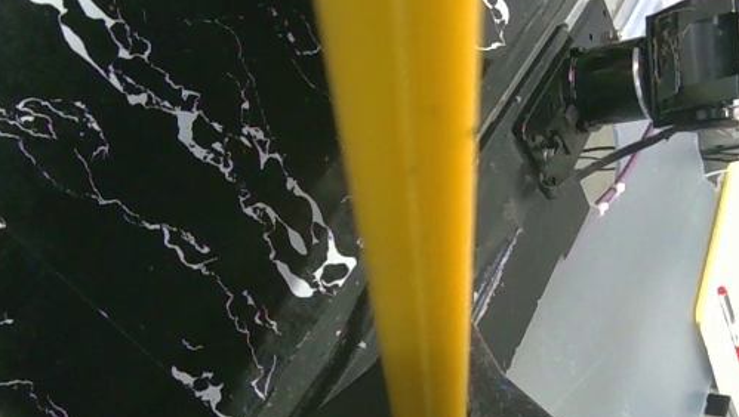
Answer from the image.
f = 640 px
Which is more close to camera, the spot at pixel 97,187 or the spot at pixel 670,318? The spot at pixel 97,187.
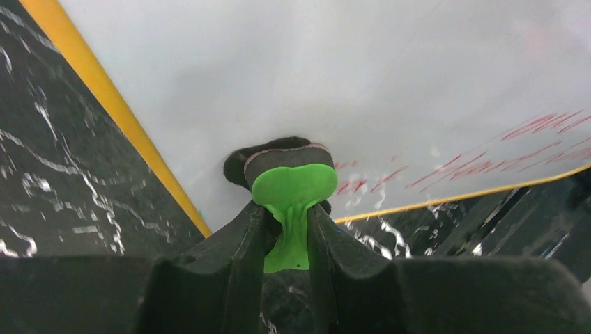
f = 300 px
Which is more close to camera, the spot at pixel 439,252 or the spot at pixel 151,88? The spot at pixel 151,88.
